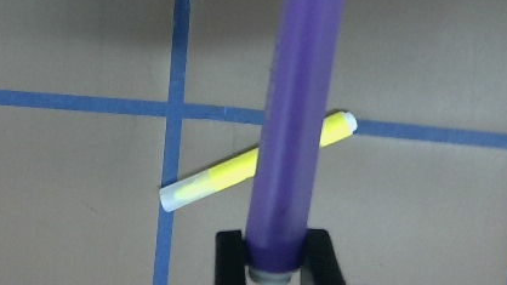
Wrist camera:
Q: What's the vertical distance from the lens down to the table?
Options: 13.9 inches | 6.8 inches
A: 13.9 inches
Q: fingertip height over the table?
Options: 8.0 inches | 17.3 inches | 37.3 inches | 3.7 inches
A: 8.0 inches
